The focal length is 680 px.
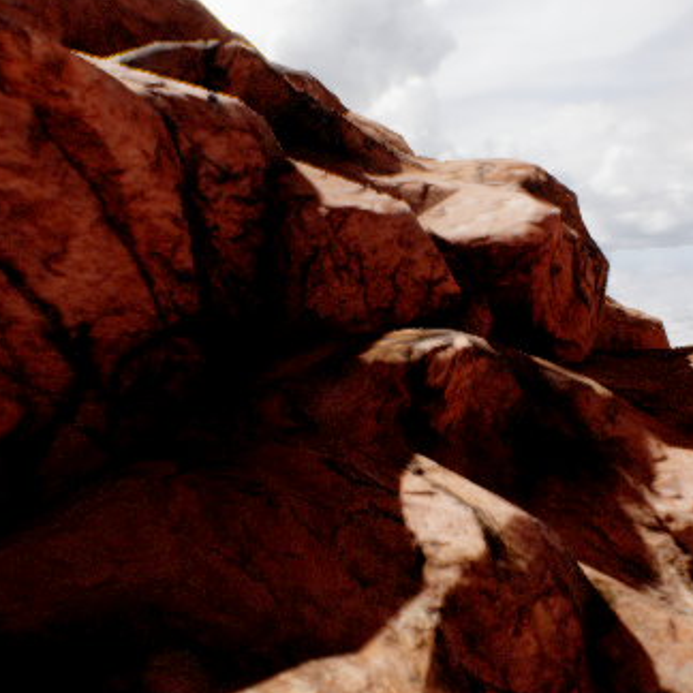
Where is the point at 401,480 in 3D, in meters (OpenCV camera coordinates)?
(1.10, 2.64, 13.11)

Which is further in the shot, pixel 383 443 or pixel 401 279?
pixel 401 279

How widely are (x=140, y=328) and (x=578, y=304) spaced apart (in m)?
16.6

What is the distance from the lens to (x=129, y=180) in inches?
678

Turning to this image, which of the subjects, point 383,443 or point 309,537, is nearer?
point 309,537

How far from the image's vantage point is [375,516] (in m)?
11.7

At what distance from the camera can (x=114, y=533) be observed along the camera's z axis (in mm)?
10504

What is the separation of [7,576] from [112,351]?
26.5ft

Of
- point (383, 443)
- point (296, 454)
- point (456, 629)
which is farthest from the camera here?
point (383, 443)

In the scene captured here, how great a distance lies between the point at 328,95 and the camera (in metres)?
43.0

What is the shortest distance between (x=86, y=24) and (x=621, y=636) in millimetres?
27794

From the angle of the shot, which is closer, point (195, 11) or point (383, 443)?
point (383, 443)

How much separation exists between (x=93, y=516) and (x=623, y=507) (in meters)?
11.7

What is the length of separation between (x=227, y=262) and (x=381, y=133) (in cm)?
2654

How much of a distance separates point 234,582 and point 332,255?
11.3m

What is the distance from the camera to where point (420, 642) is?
9.13 metres

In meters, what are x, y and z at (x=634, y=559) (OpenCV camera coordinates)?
(6.33, 4.69, 14.14)

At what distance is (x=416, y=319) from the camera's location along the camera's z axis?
64.9 feet

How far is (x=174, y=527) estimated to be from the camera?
10.9m

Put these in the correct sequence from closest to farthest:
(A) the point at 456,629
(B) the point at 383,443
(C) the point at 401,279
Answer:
1. (A) the point at 456,629
2. (B) the point at 383,443
3. (C) the point at 401,279

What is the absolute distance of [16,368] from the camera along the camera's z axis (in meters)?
14.5

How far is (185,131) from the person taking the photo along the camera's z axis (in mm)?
19581

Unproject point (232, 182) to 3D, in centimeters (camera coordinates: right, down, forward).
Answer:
(-312, -451, 2017)
